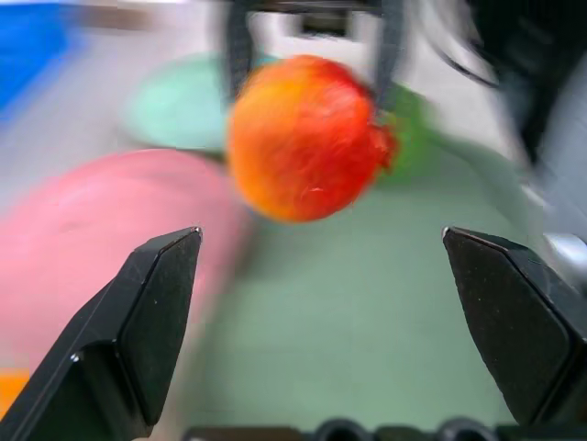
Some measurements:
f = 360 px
(1) If you stretched a string from point (x=393, y=35) straight to point (x=169, y=306), how long would it be?
Solution: 13.9 centimetres
(2) In the actual world, point (x=212, y=351) is how far from point (x=390, y=42)?
Solution: 19.4 centimetres
(3) Checking: how far is point (x=499, y=265) from my camera right now?
Solution: 7.8 centimetres
(4) Would you say point (x=54, y=73) sits under 30 centimetres away from the camera?
Solution: no
(5) which one closer to camera, point (x=393, y=35) or point (x=169, y=306)?
Solution: point (x=169, y=306)
